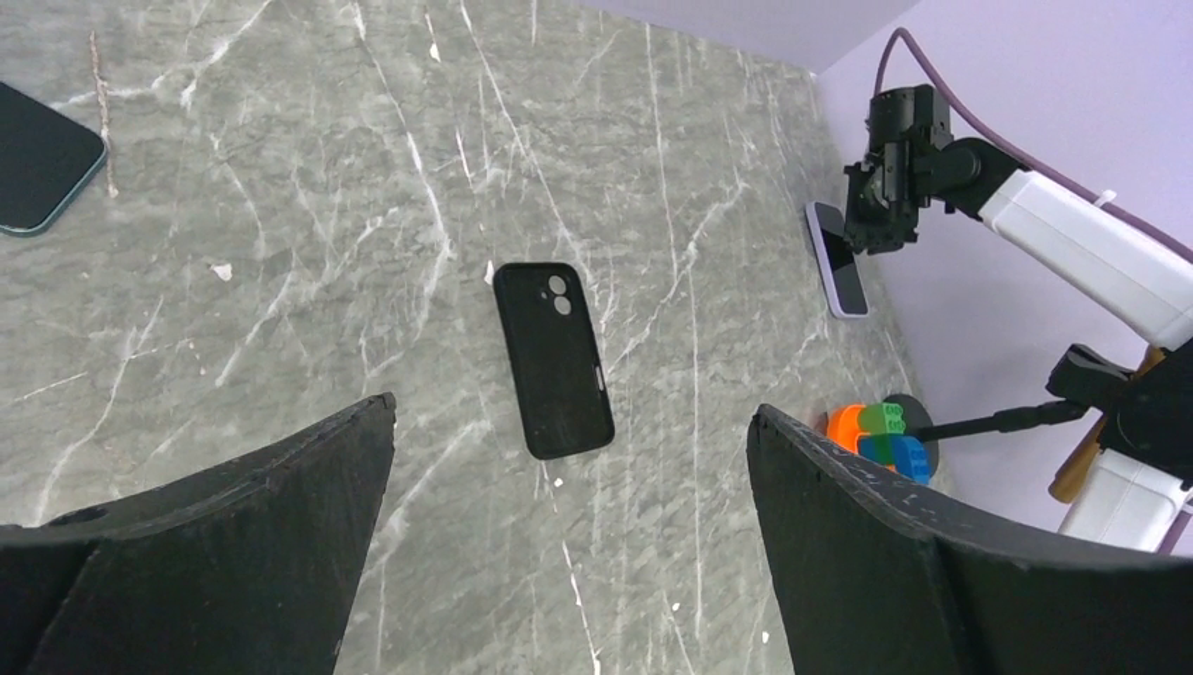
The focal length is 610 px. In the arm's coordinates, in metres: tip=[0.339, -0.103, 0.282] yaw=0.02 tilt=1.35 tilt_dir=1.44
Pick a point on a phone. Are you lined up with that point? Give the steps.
Phone: pixel (564, 408)
Going straight down, the gripper lands at: (324, 521)
Gap right in the image ≈ 0.157 m
Gap up in the image ≈ 0.098 m
Image right, in the arm's axes = (cos(yaw), sin(yaw)) = (cos(0.02), sin(0.02)) = (1.000, 0.020)
Image up, in the arm's axes = (-sin(yaw), cos(yaw)) = (-0.020, 1.000)
Move = gap right × image right + gap up × image up = 0.157 × (1.000, 0.020) + 0.098 × (-0.020, 1.000) = (0.155, 0.101) m
Goal = tip + move = (0.339, -0.103) + (0.155, 0.101) = (0.494, -0.002) m
Length of the move = √(0.155² + 0.101²) = 0.185 m
Lined up (within 0.02 m)? 0.185 ≥ 0.02, so no
